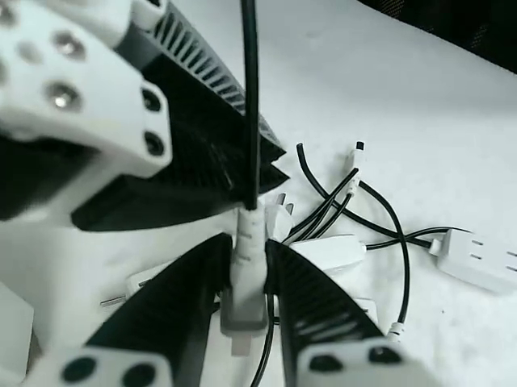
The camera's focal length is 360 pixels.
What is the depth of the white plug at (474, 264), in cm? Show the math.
True span ≈ 3.4 cm
Edges: (468, 281), (484, 237)
Span in pixels = √((484 − 468)² + (281 − 237)²) = 47 px
Distance from the camera = focal length × true span / span in pixels = 360 × 3.4 / 47 = 26.0 cm
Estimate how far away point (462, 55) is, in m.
0.436
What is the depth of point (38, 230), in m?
0.255
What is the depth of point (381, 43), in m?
0.445
